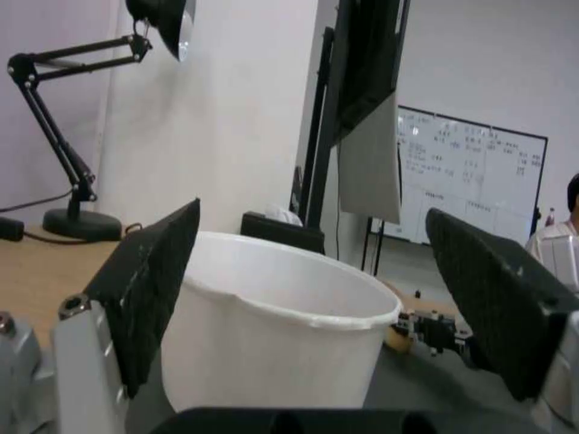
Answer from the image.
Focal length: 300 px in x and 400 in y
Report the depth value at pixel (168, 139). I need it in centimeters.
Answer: 81.6 cm
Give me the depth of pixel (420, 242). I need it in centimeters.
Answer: 284.5 cm
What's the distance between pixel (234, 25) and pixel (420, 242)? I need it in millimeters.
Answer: 2557 mm
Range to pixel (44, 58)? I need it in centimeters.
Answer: 61.1 cm
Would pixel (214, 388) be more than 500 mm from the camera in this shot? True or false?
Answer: false
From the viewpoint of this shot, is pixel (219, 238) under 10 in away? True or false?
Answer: false
